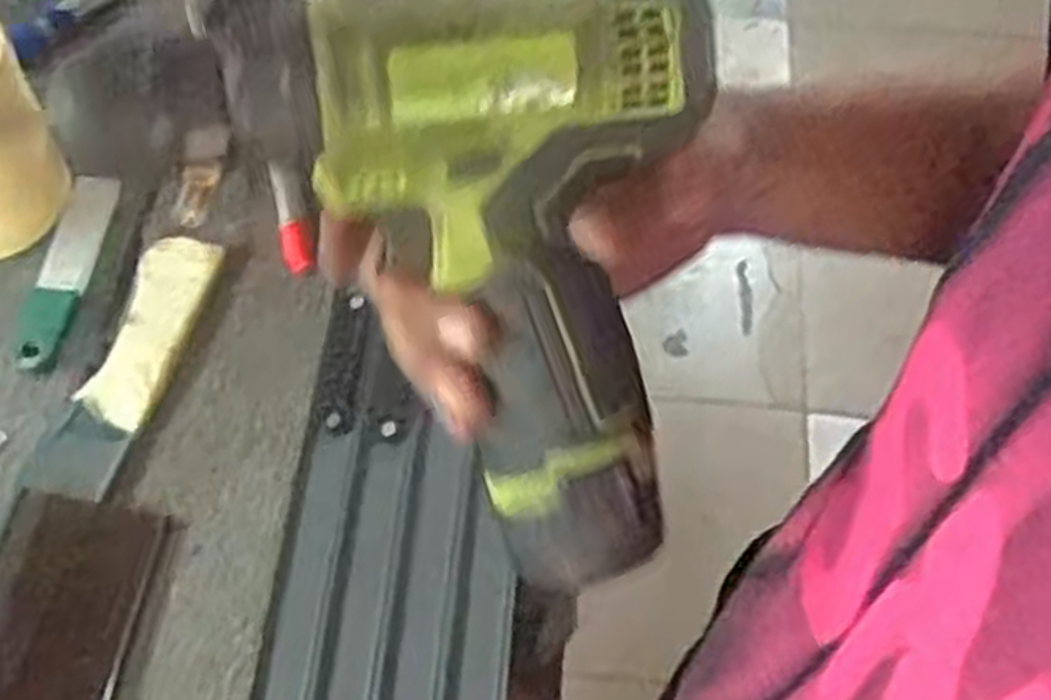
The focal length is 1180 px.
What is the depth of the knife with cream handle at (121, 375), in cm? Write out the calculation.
Edges: (200, 240), (60, 496)
True size: about 15.4 cm
Size in pixels = sqrt((200 - 60)^2 + (496 - 240)^2) = 292 px
Depth = focal length * true size / size in pixels = 1180 * 15.4 / 292 = 62.2 cm
